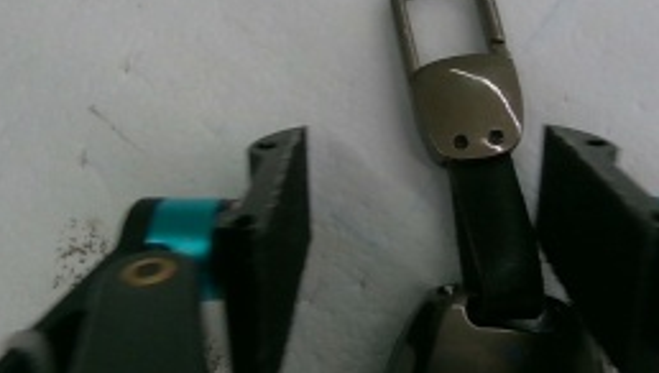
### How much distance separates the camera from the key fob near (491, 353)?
3.4 inches from the camera.

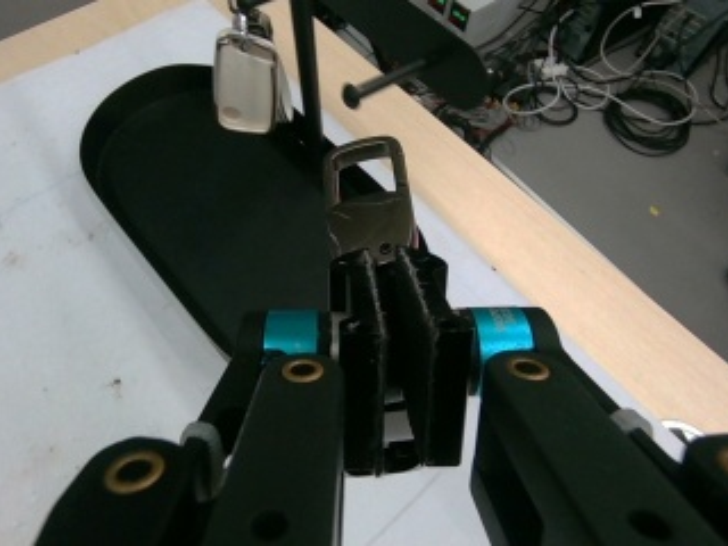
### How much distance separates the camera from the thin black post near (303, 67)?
11.1 inches from the camera.

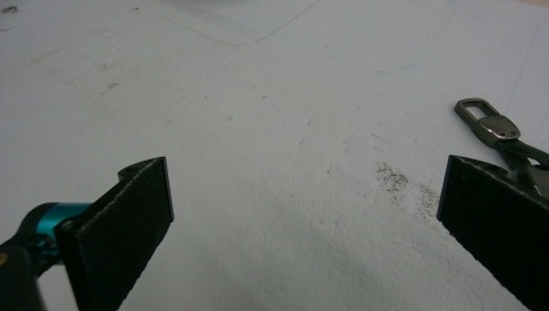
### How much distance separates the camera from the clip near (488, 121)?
7.0 inches from the camera.

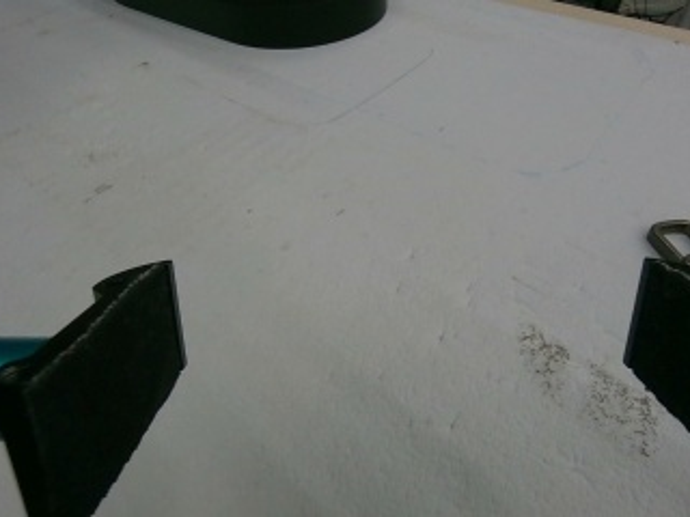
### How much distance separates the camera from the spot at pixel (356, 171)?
9.6 inches from the camera.

